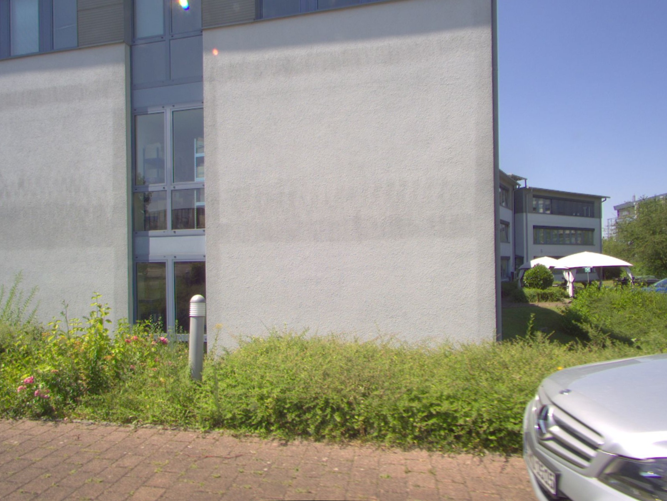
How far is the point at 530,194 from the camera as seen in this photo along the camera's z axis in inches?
1755

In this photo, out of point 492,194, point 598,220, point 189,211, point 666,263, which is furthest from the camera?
point 598,220

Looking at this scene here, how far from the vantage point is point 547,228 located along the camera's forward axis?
46.3m

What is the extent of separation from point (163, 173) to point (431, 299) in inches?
265

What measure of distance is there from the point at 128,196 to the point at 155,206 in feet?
2.35

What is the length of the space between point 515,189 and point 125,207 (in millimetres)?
43395

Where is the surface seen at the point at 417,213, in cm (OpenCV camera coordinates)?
(158, -66, 782)

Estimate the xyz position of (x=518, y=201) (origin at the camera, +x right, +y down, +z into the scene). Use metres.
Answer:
(19.59, -4.92, 44.65)

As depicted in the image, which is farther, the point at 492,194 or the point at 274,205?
the point at 274,205

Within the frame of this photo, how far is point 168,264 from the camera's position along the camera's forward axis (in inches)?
349

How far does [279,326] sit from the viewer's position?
8252 mm

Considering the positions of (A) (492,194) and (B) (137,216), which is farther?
(B) (137,216)

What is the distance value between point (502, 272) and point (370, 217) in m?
2.67

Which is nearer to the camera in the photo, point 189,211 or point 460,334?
point 460,334

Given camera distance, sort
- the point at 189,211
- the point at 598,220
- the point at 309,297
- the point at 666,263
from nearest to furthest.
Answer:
1. the point at 309,297
2. the point at 189,211
3. the point at 666,263
4. the point at 598,220

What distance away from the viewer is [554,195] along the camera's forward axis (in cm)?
4700

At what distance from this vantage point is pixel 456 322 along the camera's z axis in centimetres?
766

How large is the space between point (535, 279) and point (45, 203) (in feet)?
80.6

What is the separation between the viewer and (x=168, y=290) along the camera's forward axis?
8.86 metres

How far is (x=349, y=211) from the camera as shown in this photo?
317 inches

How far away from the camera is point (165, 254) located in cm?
890

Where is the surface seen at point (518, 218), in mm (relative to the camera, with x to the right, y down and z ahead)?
(19595, -3280, 44626)

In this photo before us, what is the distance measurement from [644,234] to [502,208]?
4078 cm
